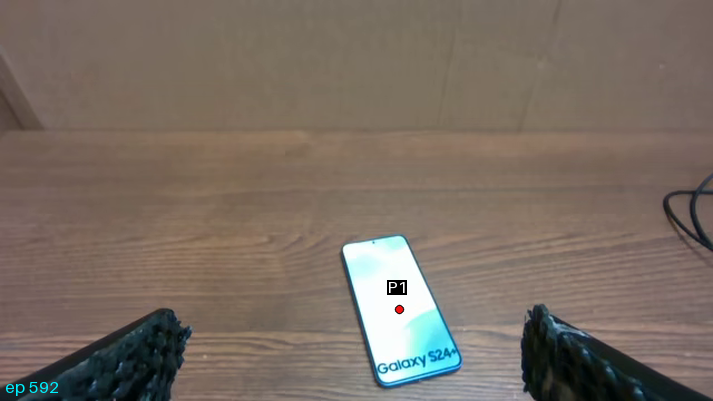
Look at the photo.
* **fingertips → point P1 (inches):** 10.1
